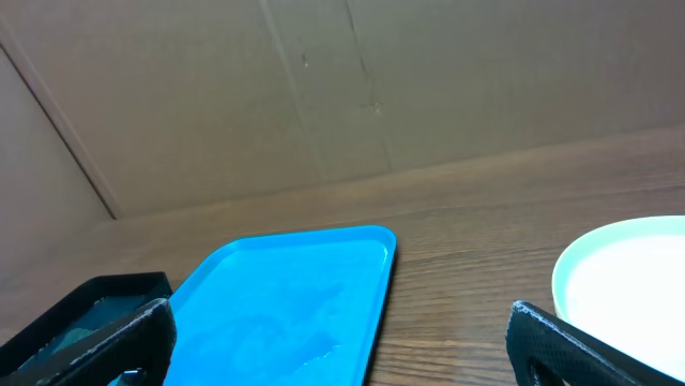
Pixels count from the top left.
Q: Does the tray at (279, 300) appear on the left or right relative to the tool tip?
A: It's left for the tray at (279, 300).
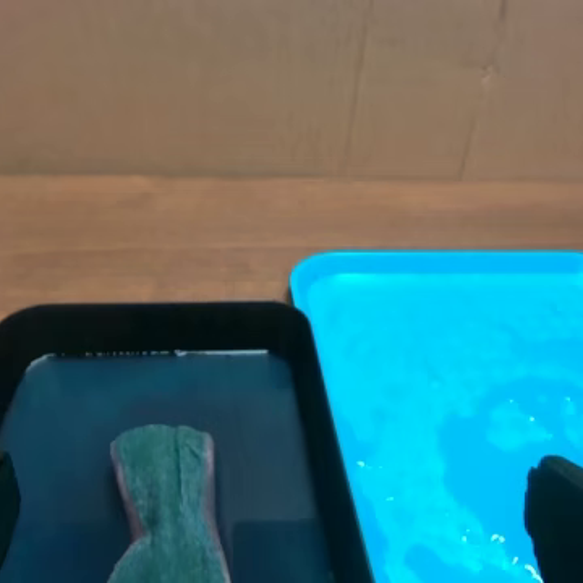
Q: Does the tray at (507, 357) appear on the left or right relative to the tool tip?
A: It's right for the tray at (507, 357).
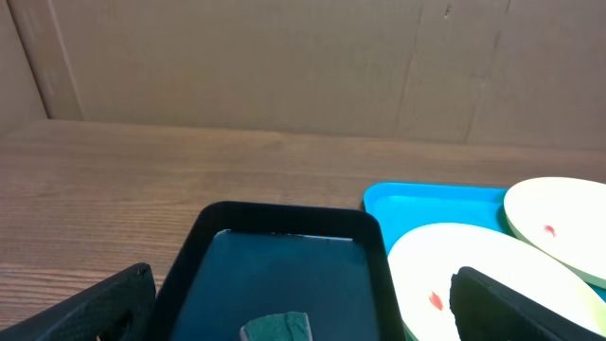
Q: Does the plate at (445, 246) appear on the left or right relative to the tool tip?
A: It's right for the plate at (445, 246).
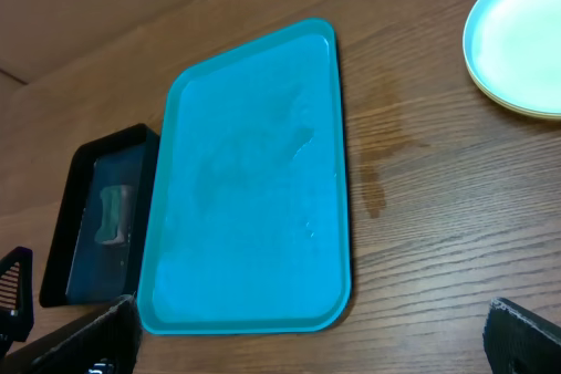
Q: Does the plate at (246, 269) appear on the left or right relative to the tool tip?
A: It's left for the plate at (246, 269).
